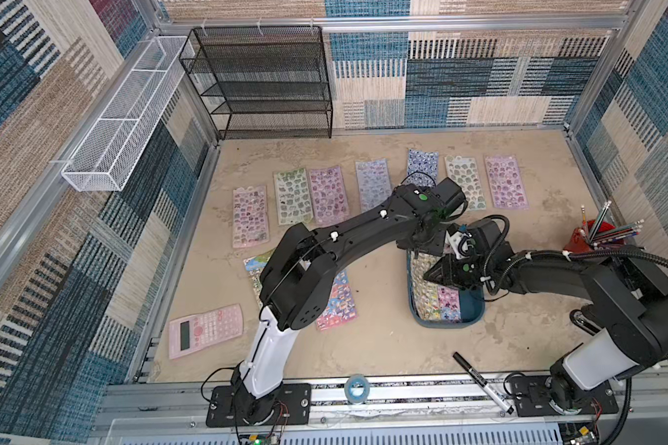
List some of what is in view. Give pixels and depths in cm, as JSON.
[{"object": "blue tape roll", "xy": [356, 387], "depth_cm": 77.9}, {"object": "black wire mesh shelf", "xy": [253, 81], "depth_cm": 112.0}]
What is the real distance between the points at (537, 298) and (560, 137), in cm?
57.0
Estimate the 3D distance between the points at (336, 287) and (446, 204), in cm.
36.1
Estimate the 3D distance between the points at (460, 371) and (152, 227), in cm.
79.8
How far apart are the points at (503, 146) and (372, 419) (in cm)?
83.2
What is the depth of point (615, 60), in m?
1.043
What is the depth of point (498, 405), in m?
0.741
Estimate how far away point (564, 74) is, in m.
1.118
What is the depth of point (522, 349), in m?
0.815
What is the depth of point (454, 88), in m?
1.154
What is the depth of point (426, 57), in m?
1.069
